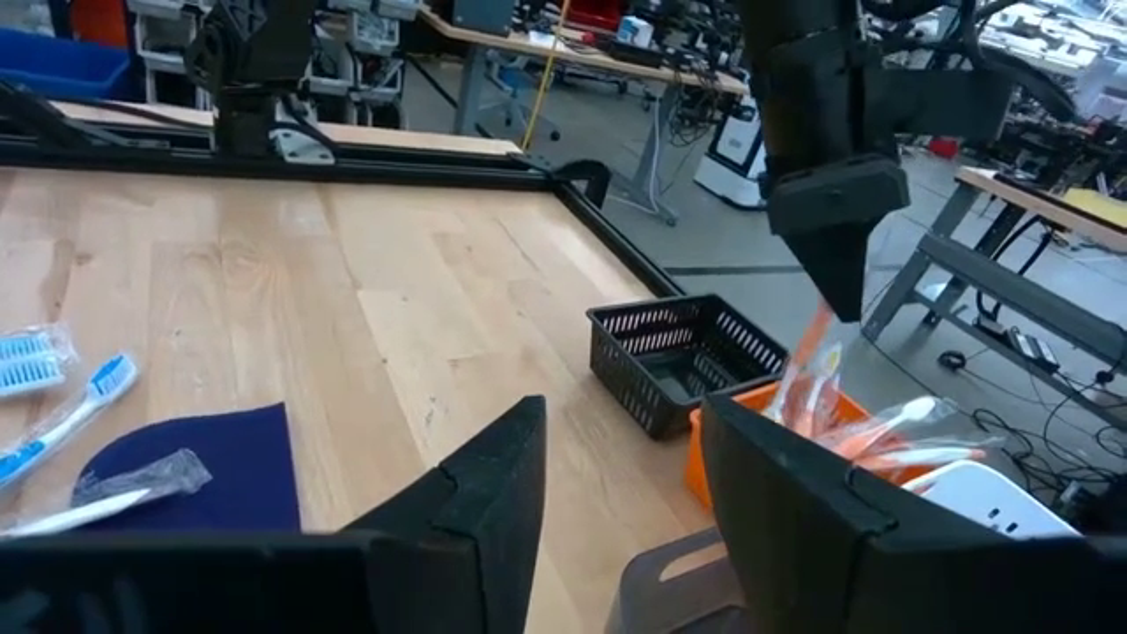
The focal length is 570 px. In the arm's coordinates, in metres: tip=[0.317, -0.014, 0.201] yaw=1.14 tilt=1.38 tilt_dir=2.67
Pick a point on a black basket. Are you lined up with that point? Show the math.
Black basket: pixel (678, 349)
Going straight down, the gripper lands: below the picture
Error right in the picture ≈ 0.139 m
Error up in the picture ≈ 0.347 m
Picture right, in the arm's axes = (cos(yaw), sin(yaw)) = (cos(1.14), sin(1.14)) = (0.418, 0.909)
Picture up, in the arm's axes = (-sin(yaw), cos(yaw)) = (-0.909, 0.418)
Move = error right × picture right + error up × picture up = 0.139 × (0.418, 0.909) + 0.347 × (-0.909, 0.418) = (-0.257, 0.271) m
Target = tip + move = (0.317, -0.014) + (-0.257, 0.271) = (0.060, 0.257) m
Length of the move = √((-0.257)² + 0.271²) = 0.373 m
Lined up (within 0.02 m)? 0.373 ≥ 0.02, so no
